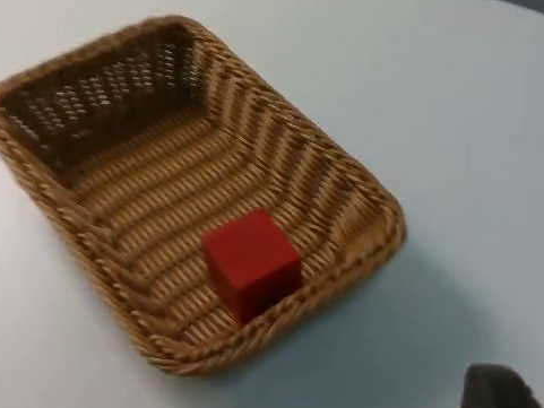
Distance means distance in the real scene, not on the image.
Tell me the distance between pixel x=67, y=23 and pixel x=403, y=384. It comes to 47.4 cm.
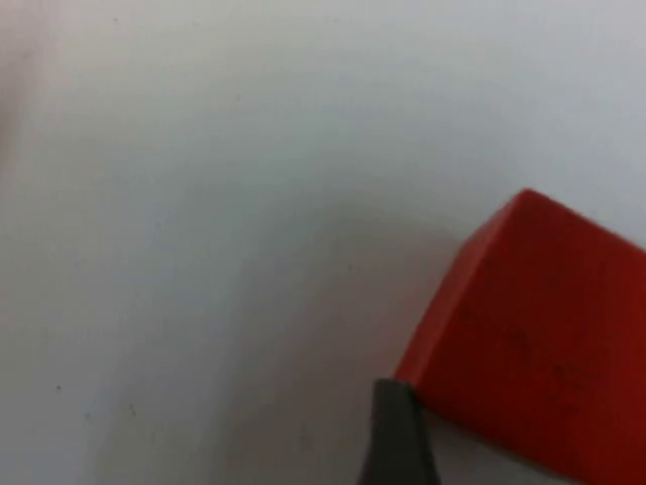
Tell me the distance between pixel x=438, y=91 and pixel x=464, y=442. It comes to 9.8 cm.
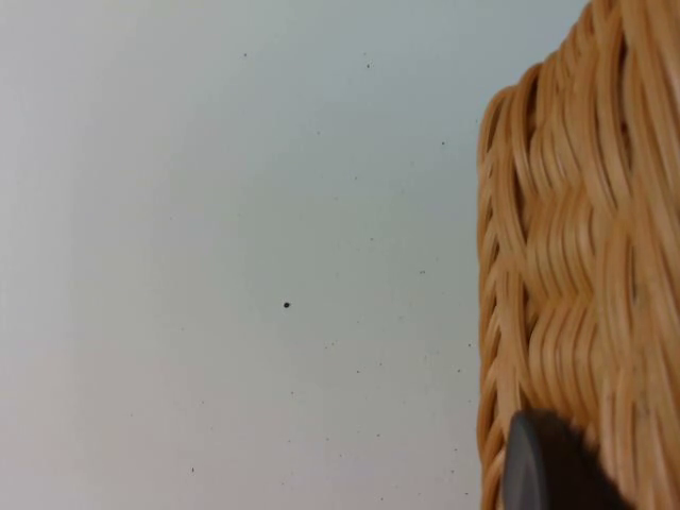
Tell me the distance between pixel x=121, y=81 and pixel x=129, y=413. It comes to 13.9 cm.
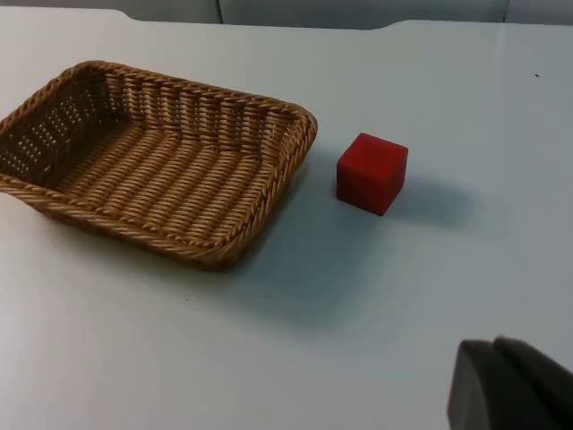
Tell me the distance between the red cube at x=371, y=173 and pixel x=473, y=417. It comes to 38.7 cm.
